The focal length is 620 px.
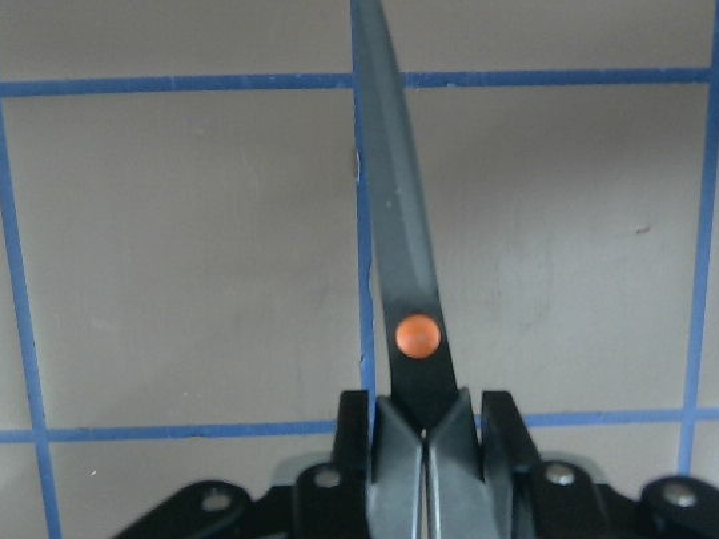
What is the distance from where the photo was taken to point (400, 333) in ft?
0.48

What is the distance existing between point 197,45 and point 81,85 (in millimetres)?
79

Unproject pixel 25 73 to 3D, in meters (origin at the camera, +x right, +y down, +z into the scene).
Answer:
(-0.213, -0.125, 0.406)

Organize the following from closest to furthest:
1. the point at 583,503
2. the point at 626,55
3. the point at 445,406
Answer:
the point at 583,503 → the point at 445,406 → the point at 626,55

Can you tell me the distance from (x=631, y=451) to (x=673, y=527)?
0.40 meters

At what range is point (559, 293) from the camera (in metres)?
0.43

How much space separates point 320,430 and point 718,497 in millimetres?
371

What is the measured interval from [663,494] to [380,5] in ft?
0.46

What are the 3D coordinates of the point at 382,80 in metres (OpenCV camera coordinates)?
(0.006, -0.050, 0.164)

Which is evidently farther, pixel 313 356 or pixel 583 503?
pixel 313 356

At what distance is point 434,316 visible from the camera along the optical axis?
14.6cm

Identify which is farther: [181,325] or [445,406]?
[181,325]

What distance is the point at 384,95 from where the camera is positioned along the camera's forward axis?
163 mm

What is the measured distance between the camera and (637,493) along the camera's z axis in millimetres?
461

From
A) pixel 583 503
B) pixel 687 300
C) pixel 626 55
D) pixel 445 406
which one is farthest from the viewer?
pixel 687 300

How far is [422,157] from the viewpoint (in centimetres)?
41.5

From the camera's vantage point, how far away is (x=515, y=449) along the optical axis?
0.403 ft

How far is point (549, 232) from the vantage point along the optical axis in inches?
16.69

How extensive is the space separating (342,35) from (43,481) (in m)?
0.38

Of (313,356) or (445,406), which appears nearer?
(445,406)

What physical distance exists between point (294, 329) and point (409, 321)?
29.9cm

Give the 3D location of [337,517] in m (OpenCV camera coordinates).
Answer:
(-0.003, 0.040, 0.099)

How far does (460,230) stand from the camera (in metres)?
0.42
